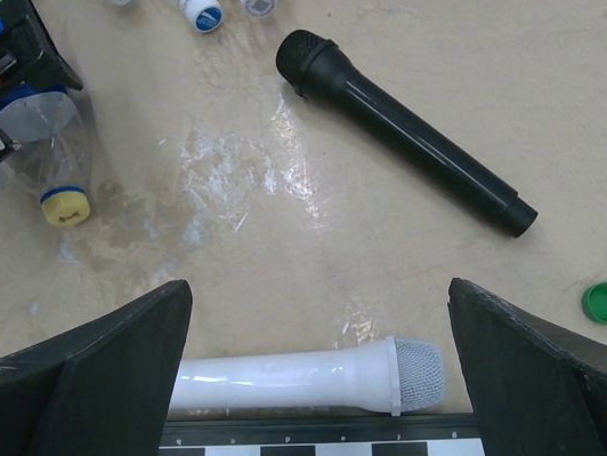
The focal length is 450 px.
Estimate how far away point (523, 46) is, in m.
0.390
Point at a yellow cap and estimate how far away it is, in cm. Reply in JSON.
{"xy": [66, 207], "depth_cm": 32.8}
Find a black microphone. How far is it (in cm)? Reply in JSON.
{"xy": [312, 63], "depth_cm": 33.8}
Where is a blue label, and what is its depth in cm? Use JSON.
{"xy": [208, 21], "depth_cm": 38.5}
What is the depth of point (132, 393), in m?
0.105
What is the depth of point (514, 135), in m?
0.366
